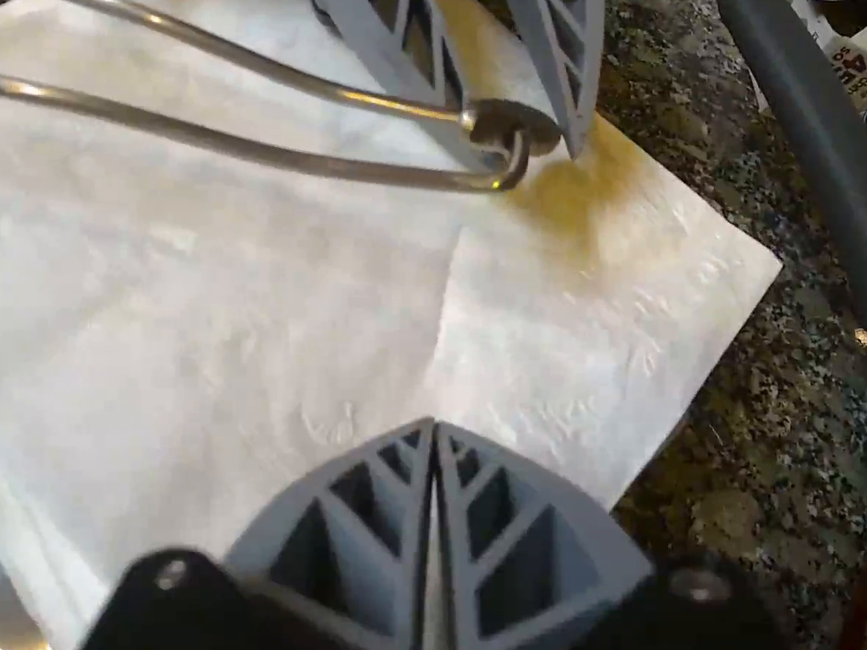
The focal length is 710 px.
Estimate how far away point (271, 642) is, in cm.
6.4
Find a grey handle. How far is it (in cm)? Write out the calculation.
Position in the image: (832, 144)
Endpoints: (790, 144), (857, 113)
Apparent size = √((857 - 790)² + (144 - 113)²) = 74 px
True size ≈ 2.3 cm
Distance = focal length × true size / apparent size = 710 × 2.3 / 74 = 22.1 cm
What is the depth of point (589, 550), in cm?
7.9
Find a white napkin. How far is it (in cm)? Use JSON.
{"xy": [130, 330], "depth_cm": 11.7}
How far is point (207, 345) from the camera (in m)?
0.121
